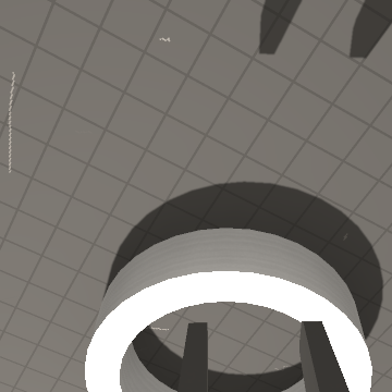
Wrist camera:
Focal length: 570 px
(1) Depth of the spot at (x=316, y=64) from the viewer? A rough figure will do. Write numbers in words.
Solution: One hundred sixty-five millimetres.
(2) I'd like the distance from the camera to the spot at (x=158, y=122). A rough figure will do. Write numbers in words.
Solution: One hundred seventy-seven millimetres.
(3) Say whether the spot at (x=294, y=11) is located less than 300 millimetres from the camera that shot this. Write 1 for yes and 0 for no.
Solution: 1
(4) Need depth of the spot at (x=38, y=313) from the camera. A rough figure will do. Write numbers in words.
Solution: Two hundred twenty millimetres.
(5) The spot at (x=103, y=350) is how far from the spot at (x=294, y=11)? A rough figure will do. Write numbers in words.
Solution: One hundred twenty-five millimetres.
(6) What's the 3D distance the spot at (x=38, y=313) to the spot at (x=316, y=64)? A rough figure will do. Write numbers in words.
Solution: One hundred thirty-seven millimetres.
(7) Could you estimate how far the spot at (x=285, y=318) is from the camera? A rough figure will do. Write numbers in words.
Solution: Two hundred fifteen millimetres.
